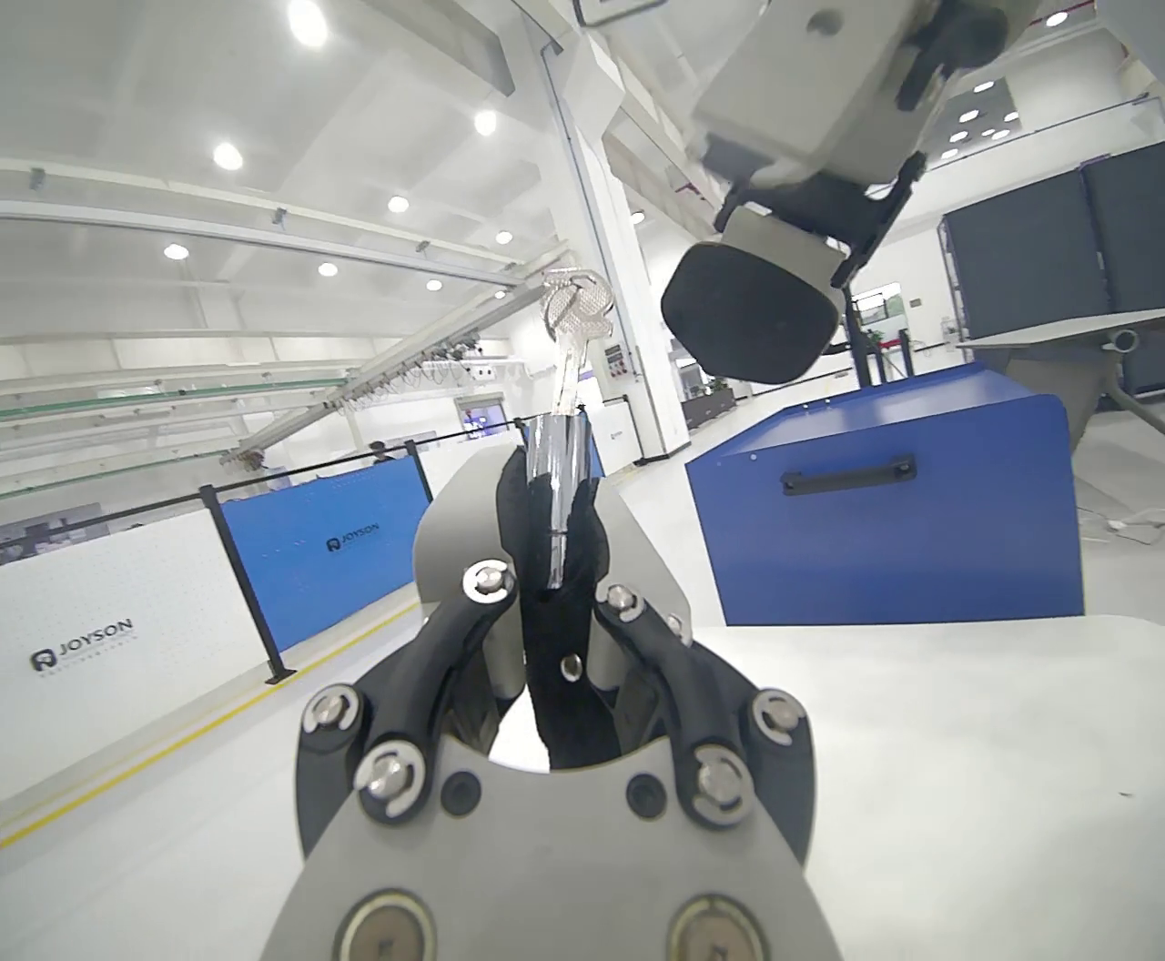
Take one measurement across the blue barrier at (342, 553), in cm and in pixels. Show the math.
Real size: about 100.2 cm
Opposite edges: (316, 480), (362, 606)
Size in the image = sqrt((362 - 316)^2 + (606 - 480)^2) = 134 px
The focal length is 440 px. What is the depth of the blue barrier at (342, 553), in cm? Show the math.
Depth = focal length * real size / size in the image = 440 * 100.2 / 134 = 329.0 cm
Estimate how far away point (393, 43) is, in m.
3.186
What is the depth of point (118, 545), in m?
2.394
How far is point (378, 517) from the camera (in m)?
3.439
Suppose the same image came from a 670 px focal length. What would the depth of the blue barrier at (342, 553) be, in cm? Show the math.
Depth = focal length * real size / size in the image = 670 * 100.2 / 134 = 501.0 cm
